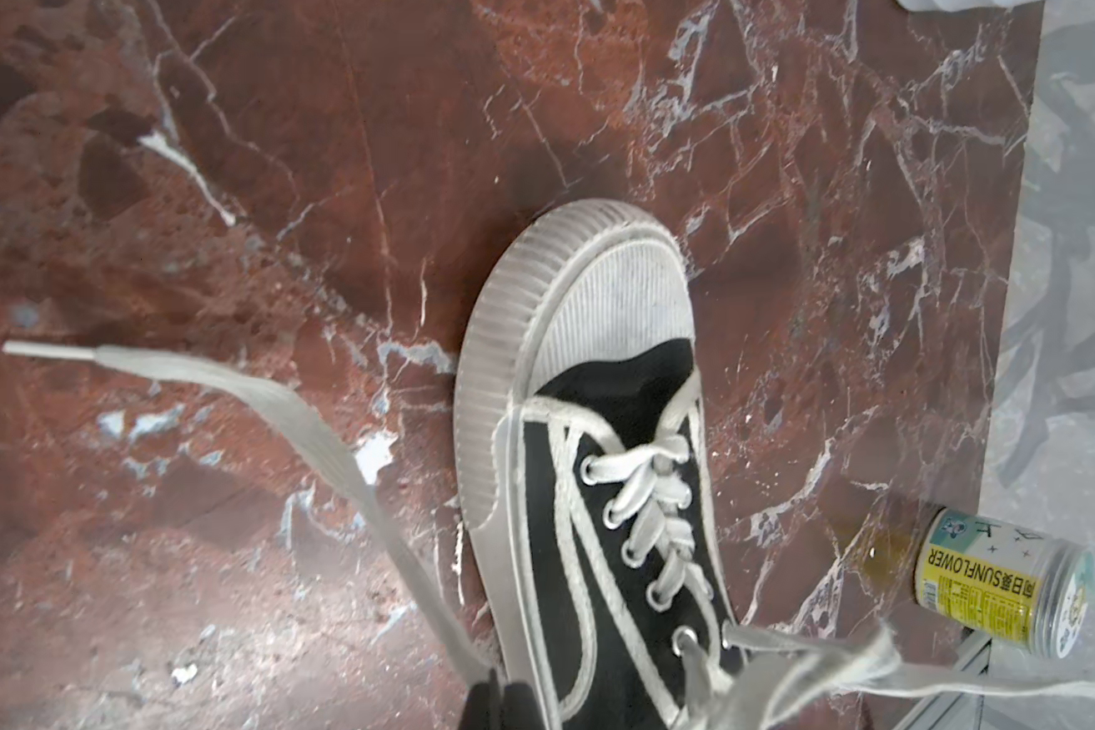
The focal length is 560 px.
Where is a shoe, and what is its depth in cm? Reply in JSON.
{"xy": [580, 423], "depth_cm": 18.4}
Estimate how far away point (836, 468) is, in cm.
36.2
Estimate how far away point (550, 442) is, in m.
0.179
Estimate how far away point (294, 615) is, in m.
0.182
